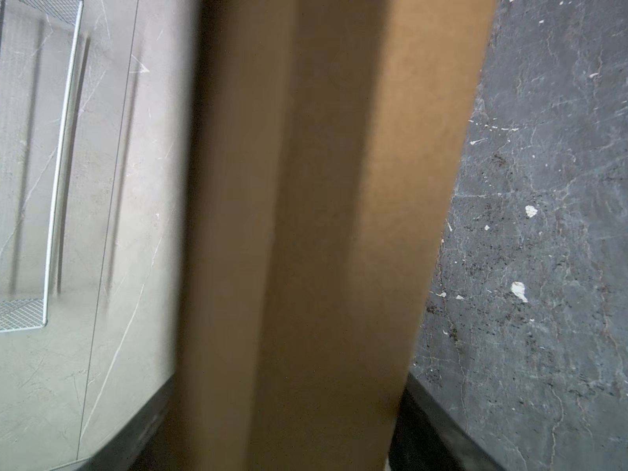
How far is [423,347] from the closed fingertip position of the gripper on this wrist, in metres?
0.18

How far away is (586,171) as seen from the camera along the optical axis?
18.0 centimetres

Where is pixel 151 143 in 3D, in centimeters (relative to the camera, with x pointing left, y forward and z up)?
(33.1, 49.8, 17.5)

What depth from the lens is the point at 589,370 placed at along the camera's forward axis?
175mm

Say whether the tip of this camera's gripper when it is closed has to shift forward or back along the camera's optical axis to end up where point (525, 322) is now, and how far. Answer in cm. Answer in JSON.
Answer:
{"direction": "forward", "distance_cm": 10.0}

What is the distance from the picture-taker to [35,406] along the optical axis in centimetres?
44.4

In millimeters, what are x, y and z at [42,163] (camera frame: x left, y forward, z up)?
(458, 397, 113)

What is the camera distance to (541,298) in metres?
0.19

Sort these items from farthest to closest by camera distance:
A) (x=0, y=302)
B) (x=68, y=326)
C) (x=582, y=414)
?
1. (x=68, y=326)
2. (x=0, y=302)
3. (x=582, y=414)

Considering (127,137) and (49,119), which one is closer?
(49,119)

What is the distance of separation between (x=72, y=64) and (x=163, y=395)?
1.923 feet

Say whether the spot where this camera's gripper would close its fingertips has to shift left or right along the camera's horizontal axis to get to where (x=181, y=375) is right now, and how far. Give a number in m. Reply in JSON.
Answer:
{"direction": "left", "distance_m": 0.035}

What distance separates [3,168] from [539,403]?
69.0 centimetres

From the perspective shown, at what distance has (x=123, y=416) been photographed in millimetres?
541

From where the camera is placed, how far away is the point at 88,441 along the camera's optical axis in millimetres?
507

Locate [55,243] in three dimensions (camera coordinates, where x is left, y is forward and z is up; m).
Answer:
(0.461, 0.427, -0.015)

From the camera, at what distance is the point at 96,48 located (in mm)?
422

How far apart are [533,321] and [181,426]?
219 millimetres

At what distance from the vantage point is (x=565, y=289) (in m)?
0.18

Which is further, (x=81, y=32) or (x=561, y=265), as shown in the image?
(x=81, y=32)

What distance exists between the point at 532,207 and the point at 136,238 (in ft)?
1.97

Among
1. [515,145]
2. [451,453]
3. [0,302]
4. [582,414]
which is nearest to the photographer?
[451,453]

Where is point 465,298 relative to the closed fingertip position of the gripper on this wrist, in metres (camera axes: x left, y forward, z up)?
(-0.128, 0.127, 0.001)

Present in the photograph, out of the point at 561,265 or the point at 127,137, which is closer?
the point at 561,265

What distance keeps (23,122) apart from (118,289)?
0.31 meters

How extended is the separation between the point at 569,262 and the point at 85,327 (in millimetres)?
684

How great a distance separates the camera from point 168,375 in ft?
1.93
